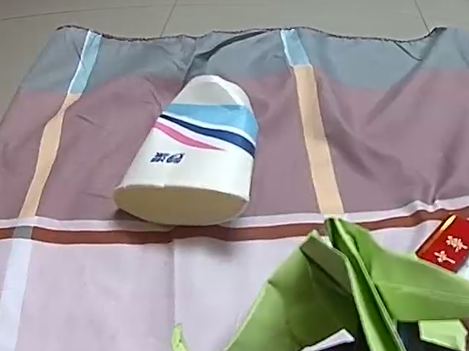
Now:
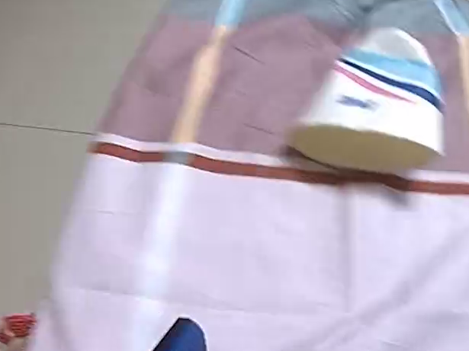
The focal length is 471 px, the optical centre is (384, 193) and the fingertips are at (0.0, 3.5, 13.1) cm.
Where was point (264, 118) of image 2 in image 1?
[98, 183]
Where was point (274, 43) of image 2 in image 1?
[112, 106]
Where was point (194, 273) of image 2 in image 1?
[34, 344]
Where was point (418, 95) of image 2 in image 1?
[228, 141]
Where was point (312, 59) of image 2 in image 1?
[146, 117]
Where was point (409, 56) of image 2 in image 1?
[222, 101]
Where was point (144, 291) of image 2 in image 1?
out of view
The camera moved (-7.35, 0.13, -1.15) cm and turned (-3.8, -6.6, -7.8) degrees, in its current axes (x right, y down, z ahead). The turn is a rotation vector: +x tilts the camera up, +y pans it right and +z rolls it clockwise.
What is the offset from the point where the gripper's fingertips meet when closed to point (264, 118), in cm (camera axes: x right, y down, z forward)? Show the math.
Match in image 1: (98, 183)
Lens distortion: too large to triangulate
Depth ≈ 29.7 cm
Right of the camera ≈ -7.8 cm
Down from the camera ≈ -4.9 cm
From the fingertips = (right, down, depth) − fingertips = (-7.8, -4.9, 29.7) − (0.0, 3.5, 13.1) = (-7.8, -8.4, 16.6) cm
Between the fingers? no
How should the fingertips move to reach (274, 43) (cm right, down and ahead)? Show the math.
Match in image 1: (112, 106)
Lens distortion: too large to triangulate
Depth ≈ 33.5 cm
Right of the camera ≈ -8.3 cm
Down from the camera ≈ -11.3 cm
From the fingertips = (right, down, depth) − fingertips = (-8.3, -11.3, 33.5) − (0.0, 3.5, 13.1) = (-8.3, -14.8, 20.4) cm
Between the fingers? no
